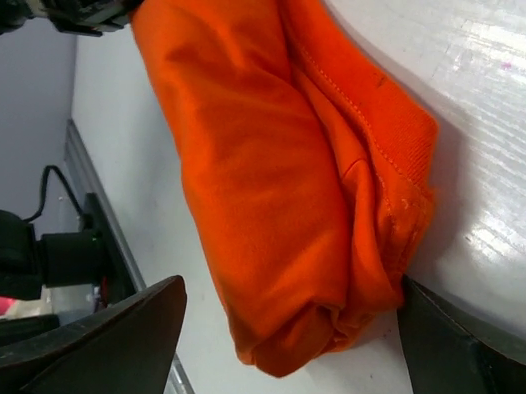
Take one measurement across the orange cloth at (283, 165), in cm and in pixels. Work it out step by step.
Actual size ~ 9.5 cm
Opposite edges: (186, 197), (431, 118)
Apparent size = sqrt((431 - 186)**2 + (197 - 118)**2) = 257 px
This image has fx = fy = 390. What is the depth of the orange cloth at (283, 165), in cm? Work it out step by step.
Depth = focal length * actual size / apparent size = 390 * 9.5 / 257 = 14.4 cm
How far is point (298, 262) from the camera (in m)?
0.14
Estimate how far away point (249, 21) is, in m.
0.17
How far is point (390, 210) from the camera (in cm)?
13.2
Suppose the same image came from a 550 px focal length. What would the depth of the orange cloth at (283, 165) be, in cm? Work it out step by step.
Depth = focal length * actual size / apparent size = 550 * 9.5 / 257 = 20.3 cm
